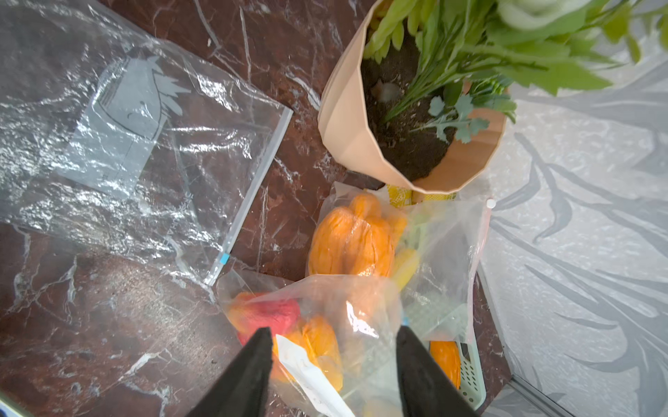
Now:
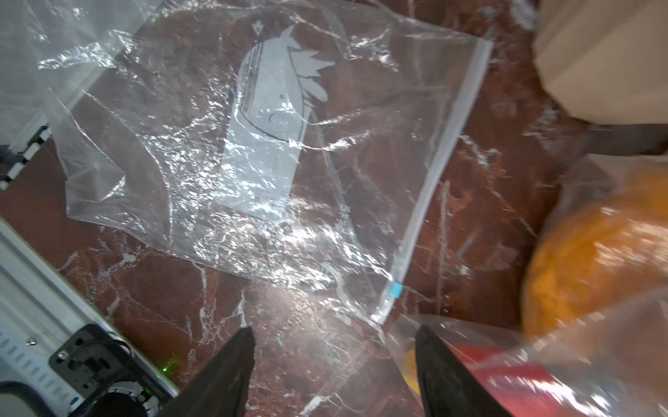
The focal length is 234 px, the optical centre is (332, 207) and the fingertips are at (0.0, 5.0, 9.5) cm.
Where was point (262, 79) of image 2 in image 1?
[125, 85]
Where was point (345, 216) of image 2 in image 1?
[188, 201]
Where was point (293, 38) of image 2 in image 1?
[157, 65]
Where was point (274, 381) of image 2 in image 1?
[100, 344]
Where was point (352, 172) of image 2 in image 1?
[198, 170]
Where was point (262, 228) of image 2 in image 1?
[107, 202]
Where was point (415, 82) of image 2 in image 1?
[248, 120]
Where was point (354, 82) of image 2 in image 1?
[204, 109]
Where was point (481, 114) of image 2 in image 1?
[289, 149]
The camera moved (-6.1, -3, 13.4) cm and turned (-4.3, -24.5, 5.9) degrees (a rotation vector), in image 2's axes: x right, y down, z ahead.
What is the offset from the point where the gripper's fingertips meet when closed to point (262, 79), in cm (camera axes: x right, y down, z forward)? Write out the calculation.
Same point in image 1: (125, 85)
Lens distortion: small, but non-square pixels can throw off triangulation
Depth by eye: about 21.8 cm
Right of the camera: about -6.5 cm
Down from the camera: about -11.2 cm
From the fingertips = (right, down, depth) - fingertips = (-6.5, -11.2, 21.8) - (0.0, 5.0, 9.5) = (-6.5, -16.2, 12.3) cm
Would closing now pinch that exact spot? no
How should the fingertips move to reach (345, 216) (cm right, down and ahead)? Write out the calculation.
Same point in image 1: (188, 201)
Lens distortion: small
Without the rotation = (188, 201) rotated by (4.3, 24.5, -5.9) degrees = (302, 193)
Disparity in x = 302 - 345 = -43 px
Pixels from centre = 302 - 332 = -30 px
Depth = (focal length * move right - pixels from centre * move ahead) / disparity = (234 * (-6.1) - (-30) * 13.4) / (-43) = (-1427.4 - (-402)) / (-43) = -1025.4 / (-43) = 23.8 cm
Right of the camera = (x - centre x) * depth / focal length = (345 - 332) * 23.8 / 234 = 1.3 cm
Down from the camera = (y - centre y) * depth / focal length = (216 - 207) * 23.8 / 234 = 0.9 cm
From the fingertips = (right, down, depth) - fingertips = (1.3, 0.9, 23.8) - (0.0, 5.0, 9.5) = (1.3, -4.1, 14.3) cm
Would closing now pinch that exact spot? no
